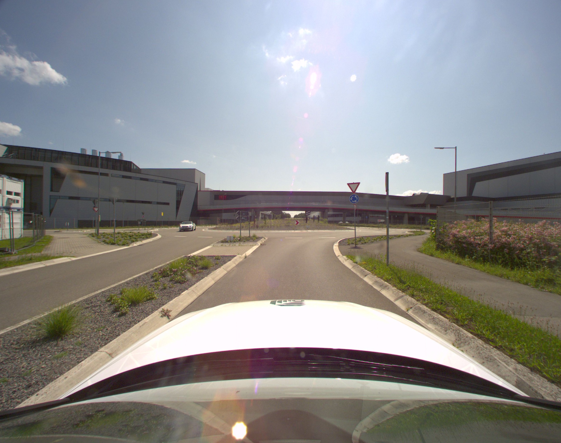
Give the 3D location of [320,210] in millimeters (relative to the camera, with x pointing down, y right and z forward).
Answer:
(-3214, 12226, 71647)

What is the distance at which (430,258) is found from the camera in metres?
8.09

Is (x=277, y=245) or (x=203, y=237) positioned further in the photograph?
(x=203, y=237)

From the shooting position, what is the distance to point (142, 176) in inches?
2214

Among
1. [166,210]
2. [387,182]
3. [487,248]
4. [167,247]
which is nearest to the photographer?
[387,182]

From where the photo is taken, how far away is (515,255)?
635 cm

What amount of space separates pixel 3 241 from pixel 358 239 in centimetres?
2835

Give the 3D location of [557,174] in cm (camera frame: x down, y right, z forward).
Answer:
(-1580, 9580, 7369)

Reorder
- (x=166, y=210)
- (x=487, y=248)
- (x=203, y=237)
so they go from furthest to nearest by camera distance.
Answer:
(x=166, y=210)
(x=203, y=237)
(x=487, y=248)

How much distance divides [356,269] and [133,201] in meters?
64.3

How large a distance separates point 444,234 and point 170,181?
6727cm

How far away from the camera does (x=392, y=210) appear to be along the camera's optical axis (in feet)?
212

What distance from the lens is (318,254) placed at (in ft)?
30.3

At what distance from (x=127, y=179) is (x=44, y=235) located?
4066 centimetres

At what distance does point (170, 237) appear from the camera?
19148 mm

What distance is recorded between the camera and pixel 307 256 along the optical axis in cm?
880

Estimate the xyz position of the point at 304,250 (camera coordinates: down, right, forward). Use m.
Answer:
(1.50, 1.00, 10.61)

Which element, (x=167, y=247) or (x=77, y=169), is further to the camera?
(x=77, y=169)

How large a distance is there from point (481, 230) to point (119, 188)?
6686 cm

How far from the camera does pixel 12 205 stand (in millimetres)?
18887

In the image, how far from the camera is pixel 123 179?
53259 mm

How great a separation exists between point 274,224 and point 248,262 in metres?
24.9

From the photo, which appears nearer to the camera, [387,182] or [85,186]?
[387,182]
